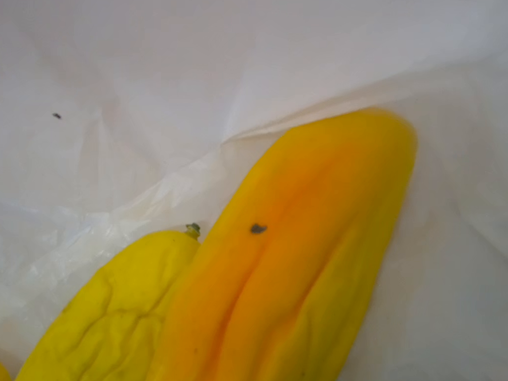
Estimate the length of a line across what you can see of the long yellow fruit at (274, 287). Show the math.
Real size: about 5.8 cm
Opposite edges: (197, 253), (360, 325)
Size in the image = sqrt((360 - 197)^2 + (325 - 253)^2) = 178 px
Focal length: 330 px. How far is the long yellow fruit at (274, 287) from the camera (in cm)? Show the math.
Depth = focal length * real size / size in the image = 330 * 5.8 / 178 = 10.8 cm
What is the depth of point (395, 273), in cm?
12.0
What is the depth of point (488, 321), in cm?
10.2
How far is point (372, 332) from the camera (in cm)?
11.3
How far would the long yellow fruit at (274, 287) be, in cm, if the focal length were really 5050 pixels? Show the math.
Depth = focal length * real size / size in the image = 5050 * 5.8 / 178 = 164.6 cm
